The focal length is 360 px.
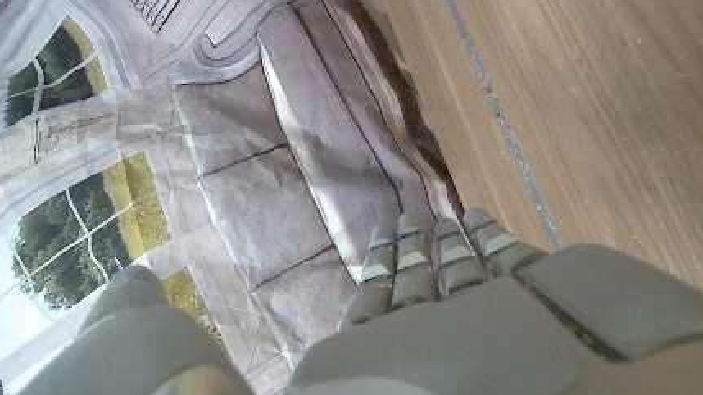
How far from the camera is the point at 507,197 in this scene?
14.41 inches

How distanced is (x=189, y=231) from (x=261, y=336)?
0.179 m

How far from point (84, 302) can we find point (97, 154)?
211 mm

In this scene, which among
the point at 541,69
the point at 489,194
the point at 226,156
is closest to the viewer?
the point at 541,69

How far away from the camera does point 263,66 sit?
2.134ft

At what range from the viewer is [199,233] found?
1.808 feet

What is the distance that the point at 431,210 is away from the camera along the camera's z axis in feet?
1.919

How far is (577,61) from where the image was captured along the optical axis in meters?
0.196

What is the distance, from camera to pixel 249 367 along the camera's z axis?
1.767 ft

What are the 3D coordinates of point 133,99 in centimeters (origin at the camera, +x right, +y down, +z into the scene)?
(-38.2, -15.7, 67.6)

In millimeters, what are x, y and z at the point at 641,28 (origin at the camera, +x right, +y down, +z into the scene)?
(121, -64, 150)

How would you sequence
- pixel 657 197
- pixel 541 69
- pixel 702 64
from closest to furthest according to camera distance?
pixel 702 64 → pixel 657 197 → pixel 541 69

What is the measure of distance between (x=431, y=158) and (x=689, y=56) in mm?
474

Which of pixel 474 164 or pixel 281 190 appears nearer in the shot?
pixel 474 164

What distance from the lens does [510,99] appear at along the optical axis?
28.7 cm

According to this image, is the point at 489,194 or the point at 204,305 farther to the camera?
the point at 204,305

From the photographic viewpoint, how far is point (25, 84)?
749 mm

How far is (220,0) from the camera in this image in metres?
0.645

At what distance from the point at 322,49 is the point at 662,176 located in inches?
20.86

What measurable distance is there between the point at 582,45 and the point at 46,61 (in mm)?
930

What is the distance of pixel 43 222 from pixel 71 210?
4.9cm

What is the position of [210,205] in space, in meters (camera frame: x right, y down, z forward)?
(-0.210, 0.013, 0.560)

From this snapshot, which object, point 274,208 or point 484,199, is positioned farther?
point 274,208
